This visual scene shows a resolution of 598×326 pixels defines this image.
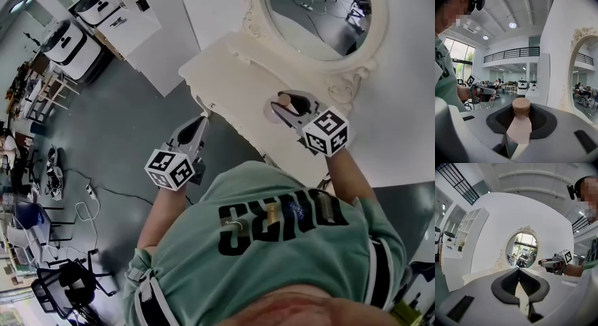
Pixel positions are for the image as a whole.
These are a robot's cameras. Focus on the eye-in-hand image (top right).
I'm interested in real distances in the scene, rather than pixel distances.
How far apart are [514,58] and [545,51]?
9.283 ft

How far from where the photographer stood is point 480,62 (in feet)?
16.68

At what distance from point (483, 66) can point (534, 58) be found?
6.14 metres

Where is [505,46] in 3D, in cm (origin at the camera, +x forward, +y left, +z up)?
(422.6, 121.6, 354.2)

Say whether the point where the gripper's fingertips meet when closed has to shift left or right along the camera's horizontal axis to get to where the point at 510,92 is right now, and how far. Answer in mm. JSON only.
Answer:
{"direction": "left", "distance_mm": 467}

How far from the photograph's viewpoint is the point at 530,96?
49.39 inches

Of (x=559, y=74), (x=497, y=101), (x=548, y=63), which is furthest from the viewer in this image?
(x=497, y=101)

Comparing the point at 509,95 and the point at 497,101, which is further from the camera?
the point at 509,95

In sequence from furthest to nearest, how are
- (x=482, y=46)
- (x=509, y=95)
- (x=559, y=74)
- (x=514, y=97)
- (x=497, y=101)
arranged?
(x=482, y=46) → (x=509, y=95) → (x=514, y=97) → (x=497, y=101) → (x=559, y=74)

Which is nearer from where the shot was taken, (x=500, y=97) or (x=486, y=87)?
(x=486, y=87)

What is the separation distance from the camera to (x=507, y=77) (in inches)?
271.86

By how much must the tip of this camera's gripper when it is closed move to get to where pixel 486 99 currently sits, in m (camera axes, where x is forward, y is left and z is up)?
(0.141, 0.180, -0.054)

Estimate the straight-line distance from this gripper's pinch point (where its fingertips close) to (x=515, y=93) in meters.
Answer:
3.62

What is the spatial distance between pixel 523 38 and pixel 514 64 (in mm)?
2699

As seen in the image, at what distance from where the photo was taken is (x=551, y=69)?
0.94 metres

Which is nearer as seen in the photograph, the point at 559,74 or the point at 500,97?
the point at 559,74

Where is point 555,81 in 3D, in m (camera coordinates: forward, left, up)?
(0.704, -0.704, -0.012)

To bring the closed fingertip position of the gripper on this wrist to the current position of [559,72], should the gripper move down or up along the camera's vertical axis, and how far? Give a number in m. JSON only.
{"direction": "up", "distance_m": 0.188}

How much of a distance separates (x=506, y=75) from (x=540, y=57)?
623.2 cm

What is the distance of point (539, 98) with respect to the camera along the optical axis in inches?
46.23

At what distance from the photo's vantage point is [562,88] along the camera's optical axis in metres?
0.47

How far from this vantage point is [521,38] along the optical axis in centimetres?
359.0

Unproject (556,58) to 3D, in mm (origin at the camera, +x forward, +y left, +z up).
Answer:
(627, -700, 396)

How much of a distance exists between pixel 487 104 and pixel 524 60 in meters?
3.68

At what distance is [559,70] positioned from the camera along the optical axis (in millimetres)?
551

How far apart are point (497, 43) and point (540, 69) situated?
603.4 centimetres

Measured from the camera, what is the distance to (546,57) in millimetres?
1024
